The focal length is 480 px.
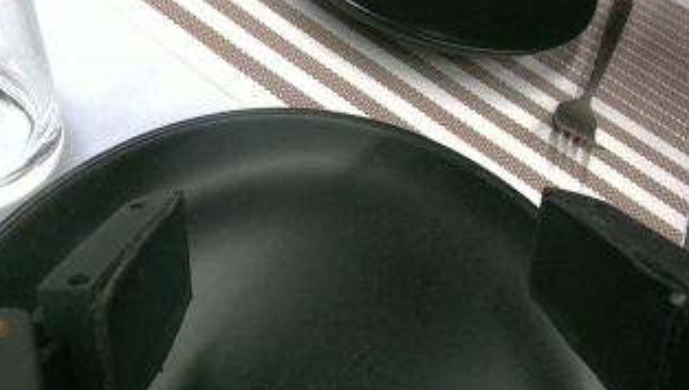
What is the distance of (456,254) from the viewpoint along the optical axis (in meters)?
0.174

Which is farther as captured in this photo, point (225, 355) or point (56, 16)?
point (56, 16)

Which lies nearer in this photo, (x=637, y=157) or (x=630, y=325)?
(x=630, y=325)

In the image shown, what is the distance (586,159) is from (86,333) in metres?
0.251

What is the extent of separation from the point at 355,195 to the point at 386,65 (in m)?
0.101

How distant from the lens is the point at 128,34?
0.212 metres

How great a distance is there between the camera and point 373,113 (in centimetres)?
22.8

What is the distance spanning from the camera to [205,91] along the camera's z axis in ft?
0.684

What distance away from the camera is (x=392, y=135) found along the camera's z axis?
0.580 ft

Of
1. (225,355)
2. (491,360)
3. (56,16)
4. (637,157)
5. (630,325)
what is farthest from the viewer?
(637,157)

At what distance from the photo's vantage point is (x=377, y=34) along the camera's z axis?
258mm

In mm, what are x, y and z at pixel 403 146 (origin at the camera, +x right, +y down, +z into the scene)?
(21, -18, 177)

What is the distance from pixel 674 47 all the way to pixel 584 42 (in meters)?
0.076

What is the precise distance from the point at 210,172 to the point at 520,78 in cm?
19.2

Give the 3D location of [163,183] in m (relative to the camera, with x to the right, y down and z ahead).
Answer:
(-0.059, -0.004, 0.151)

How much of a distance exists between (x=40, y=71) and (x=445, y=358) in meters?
0.158

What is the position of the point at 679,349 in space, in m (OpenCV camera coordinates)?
(0.045, 0.021, 0.067)

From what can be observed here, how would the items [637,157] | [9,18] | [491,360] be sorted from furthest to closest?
1. [637,157]
2. [491,360]
3. [9,18]

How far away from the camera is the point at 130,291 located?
70mm

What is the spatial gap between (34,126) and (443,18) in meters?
0.209

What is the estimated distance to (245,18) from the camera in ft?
0.779

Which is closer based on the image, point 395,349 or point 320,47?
point 395,349

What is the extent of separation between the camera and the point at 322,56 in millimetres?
239
